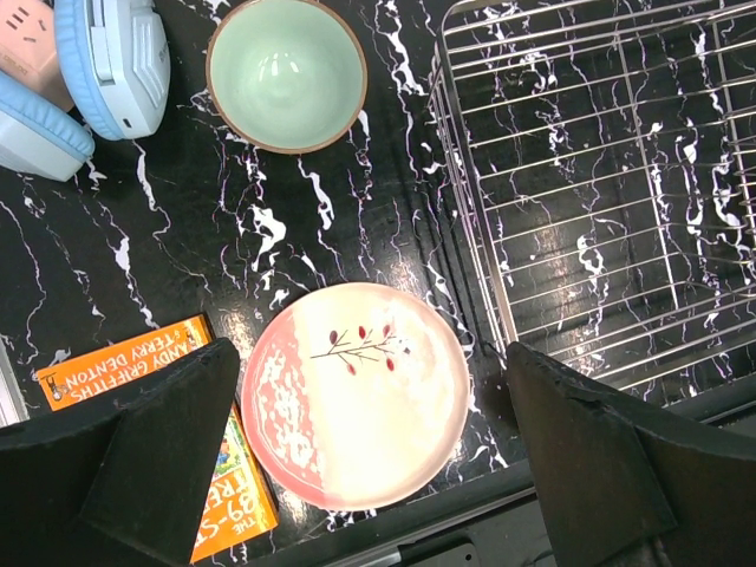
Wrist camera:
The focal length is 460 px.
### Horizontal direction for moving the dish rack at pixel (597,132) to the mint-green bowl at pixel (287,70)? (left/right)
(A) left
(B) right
A

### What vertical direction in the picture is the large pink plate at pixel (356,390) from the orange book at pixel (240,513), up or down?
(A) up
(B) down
A

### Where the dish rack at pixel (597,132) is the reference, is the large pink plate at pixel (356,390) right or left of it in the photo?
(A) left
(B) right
A

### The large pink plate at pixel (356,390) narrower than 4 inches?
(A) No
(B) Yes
A

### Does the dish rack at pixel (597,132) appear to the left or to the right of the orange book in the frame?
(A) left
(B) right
B

